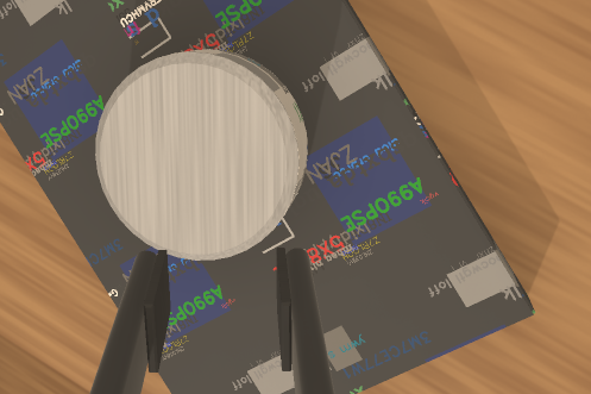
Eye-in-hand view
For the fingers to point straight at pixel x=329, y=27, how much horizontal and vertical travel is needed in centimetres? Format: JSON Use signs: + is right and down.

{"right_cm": 3.9, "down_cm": -3.6}

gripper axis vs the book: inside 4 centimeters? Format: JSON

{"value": false}

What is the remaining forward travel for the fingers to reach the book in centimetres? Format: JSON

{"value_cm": 13.8}

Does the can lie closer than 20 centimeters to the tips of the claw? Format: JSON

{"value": true}

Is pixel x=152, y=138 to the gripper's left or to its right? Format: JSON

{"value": "left"}

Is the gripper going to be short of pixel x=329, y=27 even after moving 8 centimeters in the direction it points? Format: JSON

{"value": true}

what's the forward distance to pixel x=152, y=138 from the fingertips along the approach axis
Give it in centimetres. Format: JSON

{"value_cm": 12.2}

